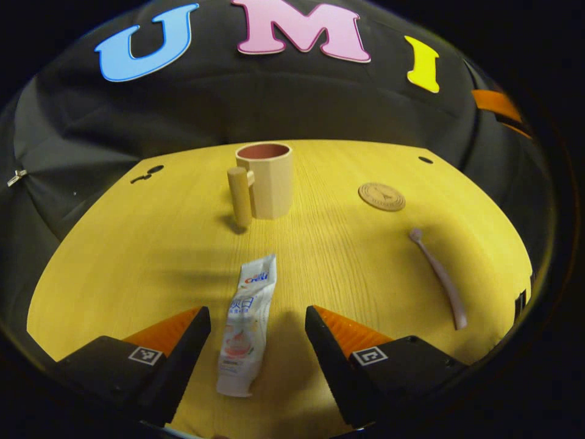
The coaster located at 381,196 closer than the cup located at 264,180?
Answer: no
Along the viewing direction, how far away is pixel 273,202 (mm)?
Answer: Pixel 273,202 is at a depth of 272 mm.
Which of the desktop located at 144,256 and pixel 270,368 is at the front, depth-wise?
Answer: Between the desktop located at 144,256 and pixel 270,368, the one that comes first in depth is pixel 270,368.
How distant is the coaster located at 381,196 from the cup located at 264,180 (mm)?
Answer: The direct distance between the cup located at 264,180 and the coaster located at 381,196 works out to 224 mm.
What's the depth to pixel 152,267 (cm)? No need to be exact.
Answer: Looking through the camera, pixel 152,267 is about 20 cm away.
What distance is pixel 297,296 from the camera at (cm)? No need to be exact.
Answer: Pixel 297,296 appears at a camera distance of 19 cm.
